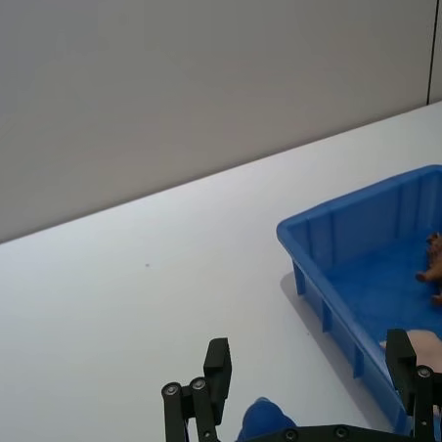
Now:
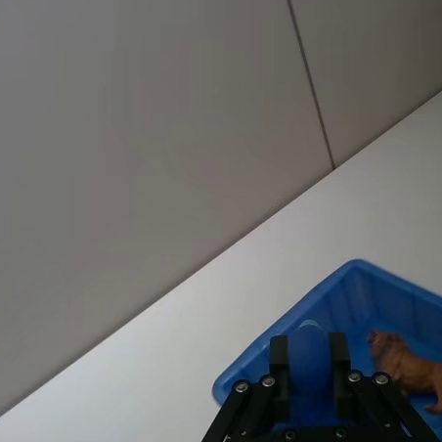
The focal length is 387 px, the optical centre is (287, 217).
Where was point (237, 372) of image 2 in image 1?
[302, 220]
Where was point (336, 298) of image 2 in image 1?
[409, 194]
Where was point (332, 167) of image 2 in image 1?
[427, 102]
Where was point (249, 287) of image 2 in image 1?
[319, 180]
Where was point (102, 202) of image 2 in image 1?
[210, 57]
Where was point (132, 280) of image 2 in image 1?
[214, 142]
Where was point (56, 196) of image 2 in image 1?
[174, 35]
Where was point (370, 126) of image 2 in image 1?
out of view
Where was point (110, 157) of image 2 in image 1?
[230, 15]
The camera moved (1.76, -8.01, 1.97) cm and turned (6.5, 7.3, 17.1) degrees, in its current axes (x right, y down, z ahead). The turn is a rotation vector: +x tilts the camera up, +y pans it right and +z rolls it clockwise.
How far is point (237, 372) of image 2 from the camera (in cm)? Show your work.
Same point in image 1: (302, 220)
Lens distortion: small
With the camera's turn undone = (302, 220) rotated by (-6.5, -7.3, -17.1) degrees = (260, 266)
Parallax in y = 266 - 372 = -106 px
Pixels from centre = 266 - 217 = 49 px
Depth = (focal length * move down - pixels from centre * move ahead) / parallax = (387 * (-8.01) - 49 * 1.97) / (-106) = (-3099.87 - 96.53) / (-106) = -3196.4 / (-106) = 30.2 cm
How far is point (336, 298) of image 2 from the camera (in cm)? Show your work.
Same point in image 1: (409, 194)
Lens distortion: small
With the camera's turn undone = (409, 194) rotated by (-6.5, -7.3, -17.1) degrees = (352, 211)
Parallax in y = 211 - 298 = -87 px
Pixels from centre = 211 - 217 = -6 px
Depth = (focal length * move down - pixels from centre * move ahead) / parallax = (387 * (-8.01) - (-6) * 1.97) / (-87) = (-3099.87 - (-11.82)) / (-87) = -3088.05 / (-87) = 35.5 cm
